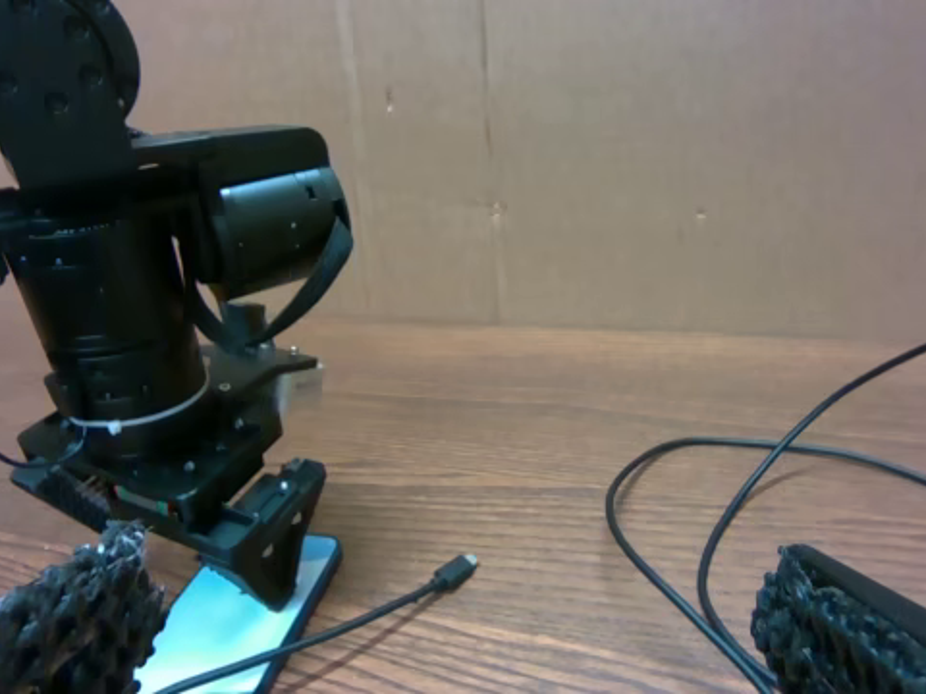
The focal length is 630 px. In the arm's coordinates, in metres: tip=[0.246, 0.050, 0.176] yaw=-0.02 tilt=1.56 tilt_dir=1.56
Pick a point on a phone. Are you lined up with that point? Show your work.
Phone: pixel (220, 629)
Going straight down, the gripper lands: below the picture
Error right in the picture: about -0.139 m
Error up in the picture: about 0.147 m
Picture right, in the arm's axes = (cos(yaw), sin(yaw)) = (cos(-0.02), sin(-0.02)) = (1.000, -0.020)
Picture up, in the arm's axes = (-sin(yaw), cos(yaw)) = (0.020, 1.000)
Move = error right * picture right + error up * picture up = -0.139 * (1.000, -0.020) + 0.147 * (0.020, 1.000) = (-0.136, 0.150) m
New position = tip + move = (0.246, 0.050) + (-0.136, 0.150) = (0.110, 0.200) m
Length of the move = sqrt((-0.136)^2 + 0.150^2) = 0.202 m
Lined up (within 0.02 m)? 0.202 >= 0.02, so no
